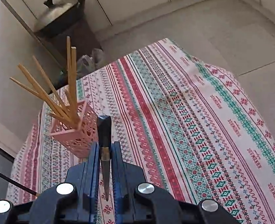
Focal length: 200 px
Distance of the patterned tablecloth at (192, 132) relative to the lidded wok at (63, 11)?

0.816 m

Need depth of point (212, 5) from the camera.

1.092 m

At what distance from the camera does the patterned tablecloth at (192, 132) appear?

0.373 m

Camera distance of the lidded wok at (63, 11)?

0.830 m

Could you estimate how far the pink lattice holder at (73, 137) is from the camera?

0.365 m

Estimate how far the pink lattice holder at (73, 137) lies from point (191, 27) in the physical scene.

0.938 m

how far away is point (8, 183) from the camera in this shot

0.503 m

